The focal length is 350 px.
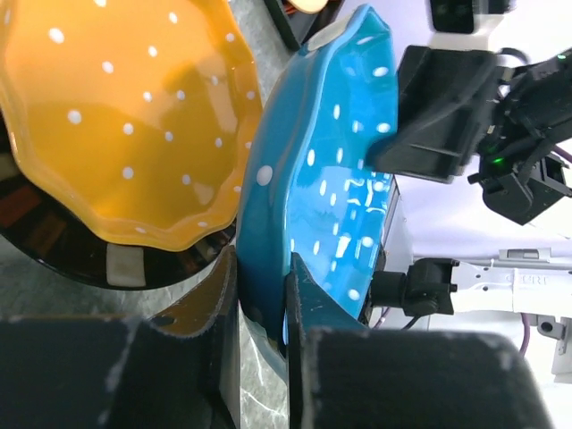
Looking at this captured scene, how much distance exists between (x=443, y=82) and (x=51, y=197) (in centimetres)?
28.5

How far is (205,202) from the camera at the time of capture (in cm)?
26.8

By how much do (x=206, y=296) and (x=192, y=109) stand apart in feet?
0.636

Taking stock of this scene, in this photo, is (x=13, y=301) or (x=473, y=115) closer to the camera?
(x=13, y=301)

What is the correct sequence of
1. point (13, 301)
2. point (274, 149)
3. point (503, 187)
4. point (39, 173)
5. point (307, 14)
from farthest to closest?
point (307, 14) > point (503, 187) > point (13, 301) > point (39, 173) > point (274, 149)

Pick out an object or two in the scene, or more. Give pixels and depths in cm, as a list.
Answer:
- orange dotted plate [125,116]: 21.1 cm
- dark brown plate [54,259]: 17.8 cm

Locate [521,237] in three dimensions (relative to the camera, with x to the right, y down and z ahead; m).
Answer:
(0.549, 0.048, 0.803)

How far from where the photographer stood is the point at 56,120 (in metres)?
0.179

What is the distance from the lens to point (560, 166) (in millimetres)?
364

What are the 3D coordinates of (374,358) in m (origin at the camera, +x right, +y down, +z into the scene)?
(0.010, 0.016, 0.038)

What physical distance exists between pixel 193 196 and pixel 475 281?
0.460 metres

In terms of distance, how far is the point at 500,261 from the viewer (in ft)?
2.731

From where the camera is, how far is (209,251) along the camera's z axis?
271 mm

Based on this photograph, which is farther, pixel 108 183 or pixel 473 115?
pixel 473 115

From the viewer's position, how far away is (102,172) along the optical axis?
0.200 meters

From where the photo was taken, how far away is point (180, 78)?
0.807 feet

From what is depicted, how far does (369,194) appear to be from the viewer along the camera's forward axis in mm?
269

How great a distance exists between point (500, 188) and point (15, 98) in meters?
0.396
